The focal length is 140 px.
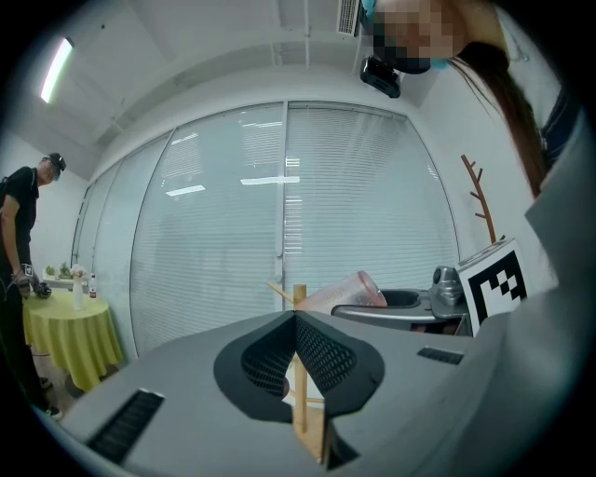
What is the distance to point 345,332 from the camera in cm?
7.0

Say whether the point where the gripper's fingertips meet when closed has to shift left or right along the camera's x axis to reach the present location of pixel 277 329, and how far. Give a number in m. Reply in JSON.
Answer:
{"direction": "left", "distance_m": 0.021}

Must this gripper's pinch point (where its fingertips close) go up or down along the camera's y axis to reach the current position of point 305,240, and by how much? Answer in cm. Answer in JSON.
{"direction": "up", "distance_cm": 4.4}

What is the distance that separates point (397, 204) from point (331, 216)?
0.385 metres

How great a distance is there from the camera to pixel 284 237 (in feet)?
2.068

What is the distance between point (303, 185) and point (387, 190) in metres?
0.465

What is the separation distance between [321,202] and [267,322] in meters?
0.635

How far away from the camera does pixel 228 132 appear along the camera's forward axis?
778mm

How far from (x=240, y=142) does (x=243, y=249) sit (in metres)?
0.683

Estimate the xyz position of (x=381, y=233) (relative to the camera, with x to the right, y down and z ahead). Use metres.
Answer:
(0.405, -0.026, 0.624)

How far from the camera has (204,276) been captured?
59.3cm

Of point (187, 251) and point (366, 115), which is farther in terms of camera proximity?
point (366, 115)

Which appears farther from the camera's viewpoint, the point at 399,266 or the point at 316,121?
the point at 316,121

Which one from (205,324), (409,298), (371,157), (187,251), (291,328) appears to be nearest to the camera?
(291,328)

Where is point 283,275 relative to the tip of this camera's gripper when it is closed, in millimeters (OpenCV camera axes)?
(-69, 104, 481)

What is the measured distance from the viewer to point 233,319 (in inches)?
21.70

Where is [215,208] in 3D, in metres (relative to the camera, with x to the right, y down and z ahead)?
(-0.427, -0.158, 0.661)

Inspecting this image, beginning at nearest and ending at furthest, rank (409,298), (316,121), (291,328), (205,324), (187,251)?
1. (291,328)
2. (409,298)
3. (205,324)
4. (187,251)
5. (316,121)

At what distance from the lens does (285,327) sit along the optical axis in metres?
0.089

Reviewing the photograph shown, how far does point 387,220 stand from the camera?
636 mm

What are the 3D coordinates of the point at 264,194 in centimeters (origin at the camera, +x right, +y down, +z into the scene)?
(-16.3, -22.0, 66.8)

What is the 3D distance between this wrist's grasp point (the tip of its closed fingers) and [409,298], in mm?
148

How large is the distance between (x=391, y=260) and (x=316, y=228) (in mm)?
395

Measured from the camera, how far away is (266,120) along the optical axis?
789 millimetres

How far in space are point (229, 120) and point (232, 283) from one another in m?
1.135

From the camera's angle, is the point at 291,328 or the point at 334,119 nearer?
the point at 291,328

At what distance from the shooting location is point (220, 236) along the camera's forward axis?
2.068 ft
